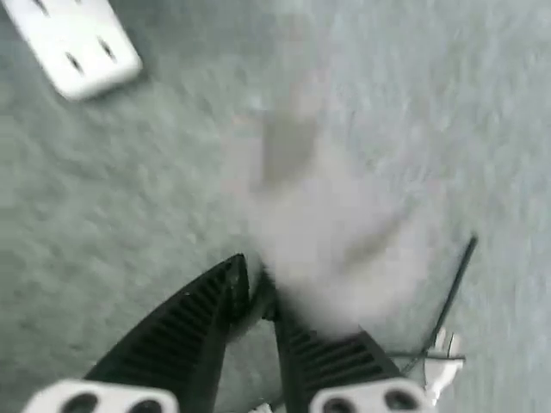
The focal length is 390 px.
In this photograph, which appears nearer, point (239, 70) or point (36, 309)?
point (36, 309)

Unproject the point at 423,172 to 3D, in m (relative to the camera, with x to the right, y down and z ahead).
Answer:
(0.088, -0.022, 0.245)

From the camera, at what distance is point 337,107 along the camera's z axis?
8.19 inches

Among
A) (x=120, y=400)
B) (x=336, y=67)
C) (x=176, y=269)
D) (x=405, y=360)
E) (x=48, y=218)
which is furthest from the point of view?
(x=405, y=360)

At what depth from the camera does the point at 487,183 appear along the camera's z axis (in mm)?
276

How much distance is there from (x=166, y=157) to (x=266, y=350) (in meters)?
0.11

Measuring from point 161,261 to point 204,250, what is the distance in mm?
20

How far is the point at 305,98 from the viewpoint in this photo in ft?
0.65

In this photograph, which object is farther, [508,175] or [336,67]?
[508,175]

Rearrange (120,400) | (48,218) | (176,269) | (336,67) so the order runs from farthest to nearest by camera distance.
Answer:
(336,67) > (176,269) > (48,218) > (120,400)

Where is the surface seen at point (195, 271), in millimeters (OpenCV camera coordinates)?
(-42, 31, 185)

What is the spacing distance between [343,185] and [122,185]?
0.376 ft

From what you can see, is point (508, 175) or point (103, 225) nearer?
point (103, 225)

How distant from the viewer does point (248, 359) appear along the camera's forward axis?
0.20 meters

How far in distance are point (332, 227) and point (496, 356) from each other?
212 mm

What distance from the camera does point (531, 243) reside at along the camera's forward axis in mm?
313

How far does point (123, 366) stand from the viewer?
3.07 inches

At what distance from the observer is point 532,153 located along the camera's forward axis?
0.29m

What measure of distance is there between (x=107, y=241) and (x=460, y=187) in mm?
220

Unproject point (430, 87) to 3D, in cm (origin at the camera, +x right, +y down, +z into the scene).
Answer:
(9.0, -7.3, 23.8)

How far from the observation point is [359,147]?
0.22 meters

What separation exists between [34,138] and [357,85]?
0.15 m

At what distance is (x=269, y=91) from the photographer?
7.43 inches
